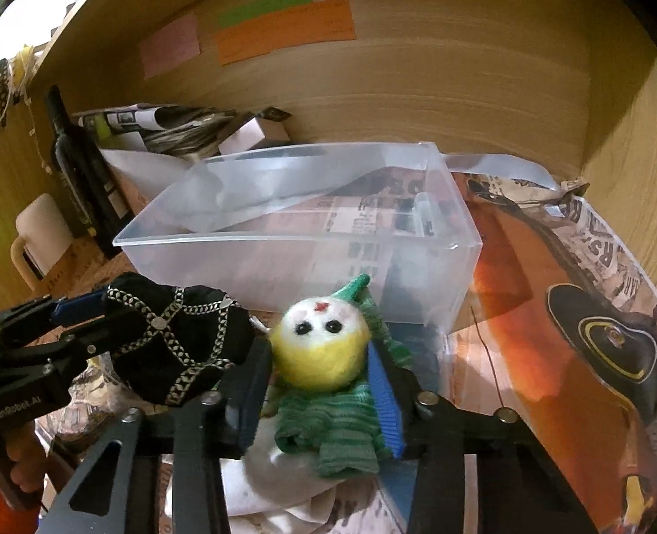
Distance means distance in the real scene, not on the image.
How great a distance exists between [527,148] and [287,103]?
0.33 metres

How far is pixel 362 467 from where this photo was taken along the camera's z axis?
0.09 metres

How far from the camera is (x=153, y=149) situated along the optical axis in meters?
0.29

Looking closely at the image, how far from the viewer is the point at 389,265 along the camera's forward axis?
5.50 inches

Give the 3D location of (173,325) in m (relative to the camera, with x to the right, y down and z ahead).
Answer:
(-0.092, 0.034, 0.142)

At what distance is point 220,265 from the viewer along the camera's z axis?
6.58 inches

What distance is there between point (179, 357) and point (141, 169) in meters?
0.27

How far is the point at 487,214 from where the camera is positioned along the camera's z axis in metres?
0.28

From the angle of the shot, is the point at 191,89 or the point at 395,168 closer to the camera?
the point at 395,168

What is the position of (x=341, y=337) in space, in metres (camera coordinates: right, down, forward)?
(0.005, 0.029, 0.111)

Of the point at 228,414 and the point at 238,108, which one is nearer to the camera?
the point at 228,414

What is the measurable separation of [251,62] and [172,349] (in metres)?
0.38

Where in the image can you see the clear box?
(279, 251)

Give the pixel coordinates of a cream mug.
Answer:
[40, 233]

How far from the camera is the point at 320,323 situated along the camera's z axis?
0.380ft

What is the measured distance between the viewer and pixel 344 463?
85 mm

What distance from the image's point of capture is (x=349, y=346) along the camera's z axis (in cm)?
11.0

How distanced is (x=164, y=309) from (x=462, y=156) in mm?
361

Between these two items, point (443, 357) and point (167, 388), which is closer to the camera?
point (167, 388)
